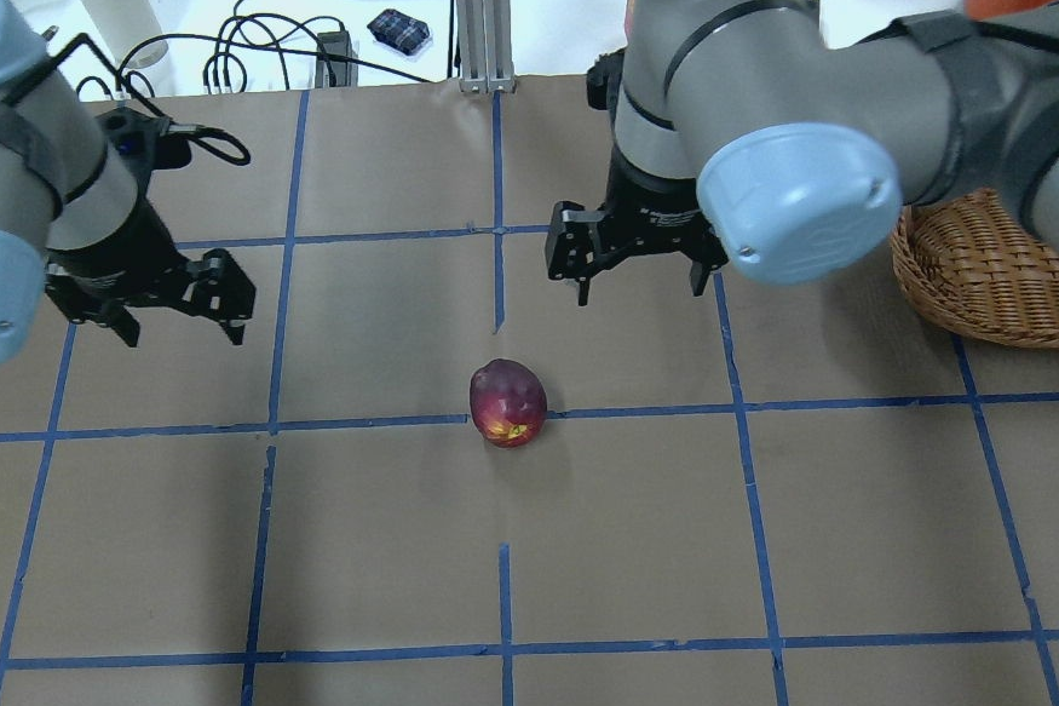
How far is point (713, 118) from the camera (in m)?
0.378
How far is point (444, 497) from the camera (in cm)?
85.2
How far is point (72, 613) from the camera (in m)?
0.825
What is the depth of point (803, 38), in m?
0.377
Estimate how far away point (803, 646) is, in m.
0.773
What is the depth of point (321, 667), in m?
0.788
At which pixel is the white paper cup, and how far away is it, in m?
(125, 22), 1.168 m
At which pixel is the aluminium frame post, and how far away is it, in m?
(485, 61), 1.026 m
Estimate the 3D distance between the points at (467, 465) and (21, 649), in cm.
46.3
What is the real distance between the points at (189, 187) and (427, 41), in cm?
42.3
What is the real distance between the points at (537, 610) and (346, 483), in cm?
23.3
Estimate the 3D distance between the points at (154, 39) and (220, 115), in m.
0.227
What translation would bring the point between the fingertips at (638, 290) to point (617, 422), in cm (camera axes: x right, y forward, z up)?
1.4, 19.0, -10.4
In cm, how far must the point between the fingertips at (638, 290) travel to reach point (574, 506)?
24.8
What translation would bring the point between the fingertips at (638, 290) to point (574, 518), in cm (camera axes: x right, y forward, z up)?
-3.5, 15.1, -20.0
